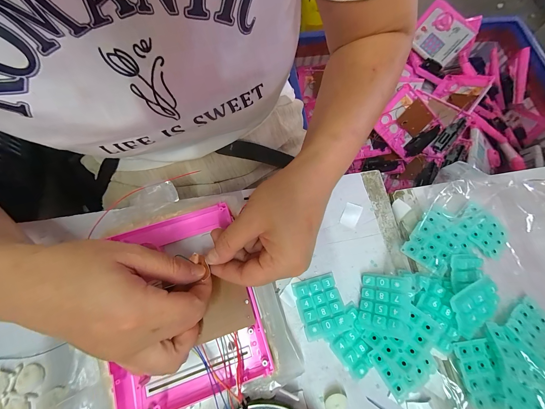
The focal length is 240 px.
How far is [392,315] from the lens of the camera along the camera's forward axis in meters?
0.233

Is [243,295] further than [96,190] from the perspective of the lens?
No

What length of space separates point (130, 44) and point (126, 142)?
3.18 inches

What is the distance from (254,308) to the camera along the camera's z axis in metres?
0.221

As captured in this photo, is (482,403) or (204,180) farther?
(204,180)

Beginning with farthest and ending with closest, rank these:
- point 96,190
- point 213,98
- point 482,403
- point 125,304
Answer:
point 96,190 > point 482,403 > point 213,98 > point 125,304

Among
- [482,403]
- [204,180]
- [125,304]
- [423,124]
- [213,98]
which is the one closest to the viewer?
[125,304]

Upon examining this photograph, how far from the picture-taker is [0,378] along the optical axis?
228 millimetres

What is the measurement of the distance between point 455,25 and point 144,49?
3.099 feet

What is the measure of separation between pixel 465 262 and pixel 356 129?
188mm

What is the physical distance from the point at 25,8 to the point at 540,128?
116.4cm

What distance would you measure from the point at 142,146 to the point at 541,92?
1149 mm

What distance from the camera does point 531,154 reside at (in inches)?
27.92

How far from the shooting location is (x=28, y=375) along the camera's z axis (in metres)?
0.232

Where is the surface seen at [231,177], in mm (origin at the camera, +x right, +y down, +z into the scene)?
(-62, -41, 362)

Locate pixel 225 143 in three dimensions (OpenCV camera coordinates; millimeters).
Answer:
(-62, -80, 313)

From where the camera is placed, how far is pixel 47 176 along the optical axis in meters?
0.782

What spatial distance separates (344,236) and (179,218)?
0.632ft

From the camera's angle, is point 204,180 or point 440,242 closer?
point 440,242

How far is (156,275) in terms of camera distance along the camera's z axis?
0.176 meters

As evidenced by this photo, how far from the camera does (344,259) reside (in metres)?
0.281

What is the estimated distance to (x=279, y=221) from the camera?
0.583 feet

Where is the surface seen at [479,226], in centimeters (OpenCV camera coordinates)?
(24.0, 2.6, 27.4)
